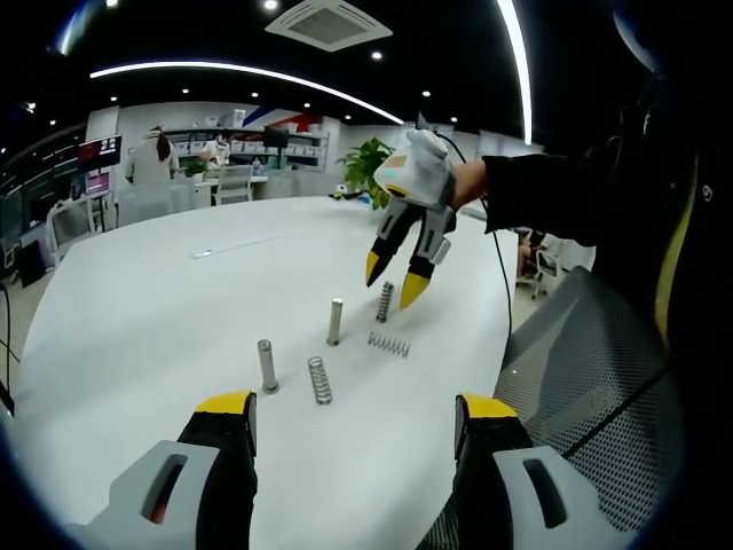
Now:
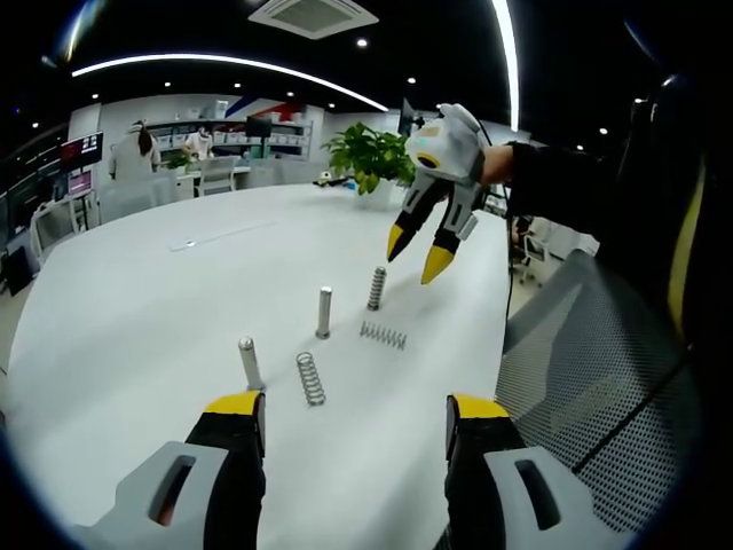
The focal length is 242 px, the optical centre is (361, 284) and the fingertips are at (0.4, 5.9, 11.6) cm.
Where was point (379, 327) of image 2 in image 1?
[385, 337]
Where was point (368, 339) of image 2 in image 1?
[374, 348]
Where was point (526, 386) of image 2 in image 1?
[521, 397]
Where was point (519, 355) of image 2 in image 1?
[518, 368]
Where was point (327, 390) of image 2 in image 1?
[334, 391]
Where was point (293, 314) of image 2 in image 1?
[306, 322]
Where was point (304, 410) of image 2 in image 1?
[312, 409]
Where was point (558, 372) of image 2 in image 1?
[551, 384]
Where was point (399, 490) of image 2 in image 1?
[403, 490]
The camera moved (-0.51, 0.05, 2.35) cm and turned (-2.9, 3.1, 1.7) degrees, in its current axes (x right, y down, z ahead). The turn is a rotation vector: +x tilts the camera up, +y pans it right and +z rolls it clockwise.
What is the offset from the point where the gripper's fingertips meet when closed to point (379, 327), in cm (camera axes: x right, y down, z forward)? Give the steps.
In image 1: (385, 337)
Lens distortion: small
Corrected for the turn = (385, 337) rotated by (2.9, -3.1, -1.7) degrees = (373, 324)
Parallax in x = 373 - 379 = -6 px, too small to triangulate
Estimated depth: about 28.5 cm
Right of the camera = (x - centre x) * depth / focal length = (379 - 361) * 28.5 / 242 = 2.1 cm
Down from the camera = (y - centre y) * depth / focal length = (327 - 284) * 28.5 / 242 = 5.1 cm
Offset = (right, down, depth) - fingertips = (2.1, 5.1, 28.5) - (0.4, 5.9, 11.6) = (1.7, -0.8, 16.9) cm
Between the fingers? no
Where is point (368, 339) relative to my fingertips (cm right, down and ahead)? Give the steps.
In image 1: (374, 348)
Lens distortion: small
Corrected for the turn = (374, 348) rotated by (2.9, -3.1, -1.7) degrees = (363, 335)
Parallax in x = 363 - 368 = -5 px, too small to triangulate
Estimated depth: about 26.4 cm
Right of the camera = (x - centre x) * depth / focal length = (368 - 361) * 26.4 / 242 = 0.8 cm
Down from the camera = (y - centre y) * depth / focal length = (339 - 284) * 26.4 / 242 = 6.0 cm
Offset = (right, down, depth) - fingertips = (0.8, 6.0, 26.4) - (0.4, 5.9, 11.6) = (0.4, 0.1, 14.8) cm
Between the fingers? no
